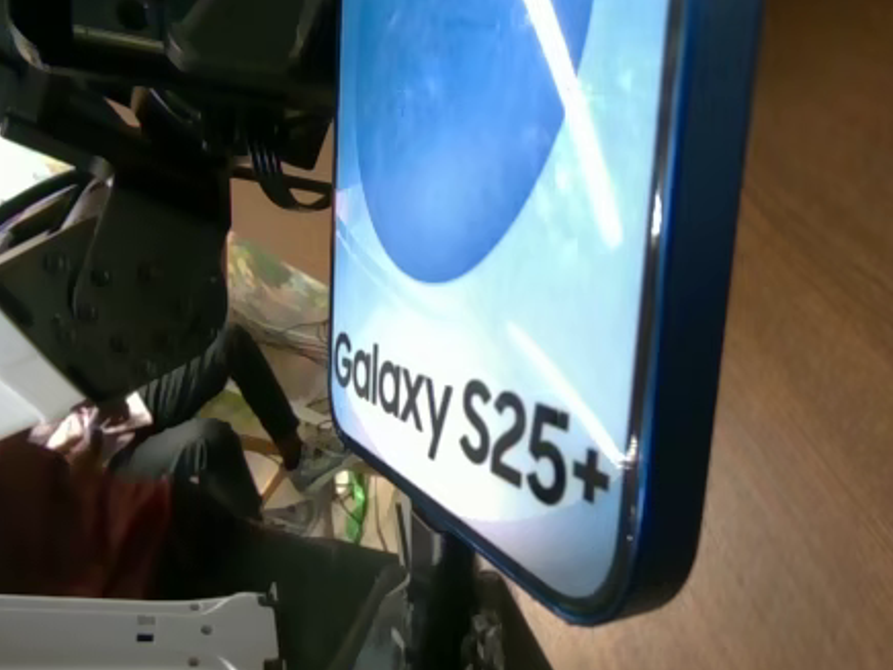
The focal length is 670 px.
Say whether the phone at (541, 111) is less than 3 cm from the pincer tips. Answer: No
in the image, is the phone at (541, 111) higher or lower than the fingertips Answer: Higher
